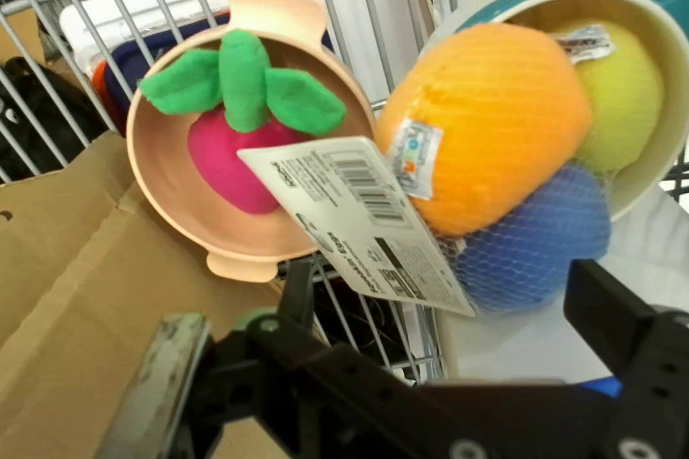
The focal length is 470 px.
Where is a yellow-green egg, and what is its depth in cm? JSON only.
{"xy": [619, 96], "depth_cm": 19.9}
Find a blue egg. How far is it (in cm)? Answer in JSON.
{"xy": [531, 241], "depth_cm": 18.7}
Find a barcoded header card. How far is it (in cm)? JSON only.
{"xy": [359, 224], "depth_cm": 18.9}
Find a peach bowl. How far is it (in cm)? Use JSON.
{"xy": [161, 153], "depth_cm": 23.1}
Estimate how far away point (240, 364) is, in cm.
10.8
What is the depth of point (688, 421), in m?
0.074
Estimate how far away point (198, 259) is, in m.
0.273
